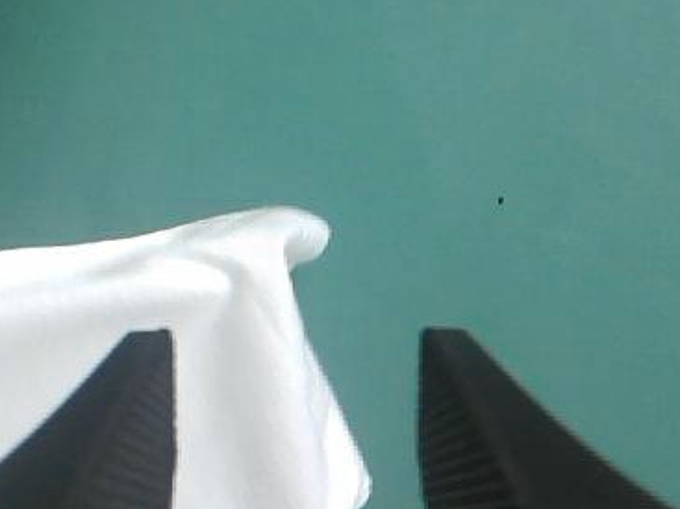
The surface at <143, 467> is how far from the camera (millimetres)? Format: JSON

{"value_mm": 102}

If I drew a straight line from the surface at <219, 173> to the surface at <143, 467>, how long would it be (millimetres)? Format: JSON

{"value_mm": 184}

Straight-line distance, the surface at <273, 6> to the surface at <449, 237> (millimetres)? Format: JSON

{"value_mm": 96}

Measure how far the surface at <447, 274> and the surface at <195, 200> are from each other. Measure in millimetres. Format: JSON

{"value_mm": 82}

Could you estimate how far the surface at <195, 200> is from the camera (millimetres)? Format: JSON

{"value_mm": 274}

